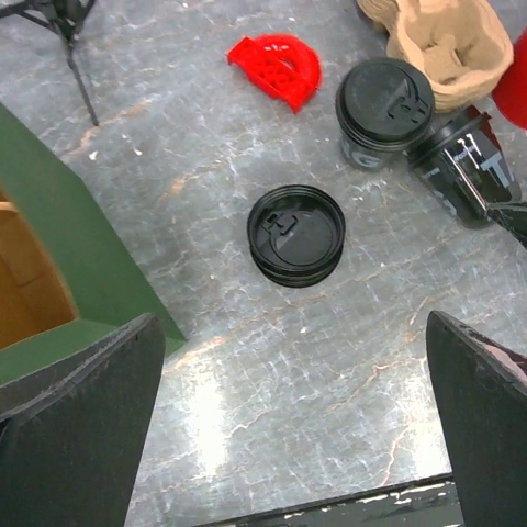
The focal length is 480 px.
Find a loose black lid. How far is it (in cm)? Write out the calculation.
Pixel: (296, 234)
Edges: (295, 184), (295, 288)
Apparent size = 288 - 184 = 104 px
True size ≈ 10.1 cm
Distance from the camera = focal length · true size / apparent size = 480 · 10.1 / 104 = 46.6 cm
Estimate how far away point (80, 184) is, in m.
0.46
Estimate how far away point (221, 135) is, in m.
0.52
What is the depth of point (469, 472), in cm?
11.1
